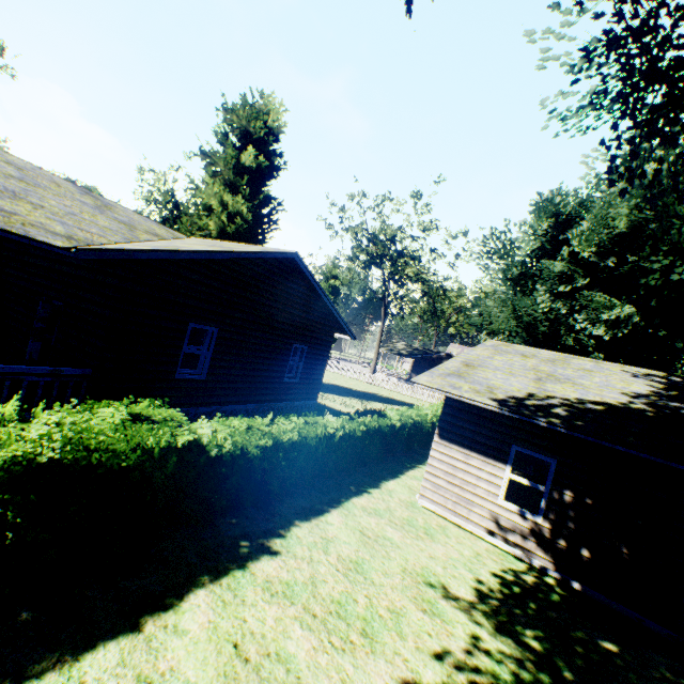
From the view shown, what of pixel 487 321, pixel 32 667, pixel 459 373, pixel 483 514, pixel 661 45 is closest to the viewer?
pixel 32 667

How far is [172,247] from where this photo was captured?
8508mm

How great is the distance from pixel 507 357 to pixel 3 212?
45.0 feet

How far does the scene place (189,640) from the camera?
4316 mm

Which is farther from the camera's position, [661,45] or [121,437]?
[661,45]

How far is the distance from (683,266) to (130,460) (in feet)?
65.7

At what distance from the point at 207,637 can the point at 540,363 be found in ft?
38.2

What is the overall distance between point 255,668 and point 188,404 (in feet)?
23.5

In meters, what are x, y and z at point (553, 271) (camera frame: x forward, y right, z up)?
(20.92, 12.91, 4.28)

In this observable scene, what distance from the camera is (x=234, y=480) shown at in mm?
6828

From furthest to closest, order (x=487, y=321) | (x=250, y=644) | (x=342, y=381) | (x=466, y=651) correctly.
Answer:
(x=487, y=321) → (x=342, y=381) → (x=466, y=651) → (x=250, y=644)

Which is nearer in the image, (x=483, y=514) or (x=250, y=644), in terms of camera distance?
(x=250, y=644)

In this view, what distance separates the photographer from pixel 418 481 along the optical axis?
1231 cm

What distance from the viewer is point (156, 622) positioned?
444 centimetres

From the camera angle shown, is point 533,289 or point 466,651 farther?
point 533,289

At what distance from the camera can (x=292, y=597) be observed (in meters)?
5.44

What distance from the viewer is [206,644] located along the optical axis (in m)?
4.32

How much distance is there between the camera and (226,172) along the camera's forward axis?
957 inches

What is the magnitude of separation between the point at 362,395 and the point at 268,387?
18.3 metres

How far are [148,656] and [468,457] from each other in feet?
26.8

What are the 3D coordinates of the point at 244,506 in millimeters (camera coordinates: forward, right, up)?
(7715, -2206, -3701)

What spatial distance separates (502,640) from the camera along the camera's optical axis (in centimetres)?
572

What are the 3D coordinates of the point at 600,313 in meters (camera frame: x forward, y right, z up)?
(17.58, 13.27, 1.46)
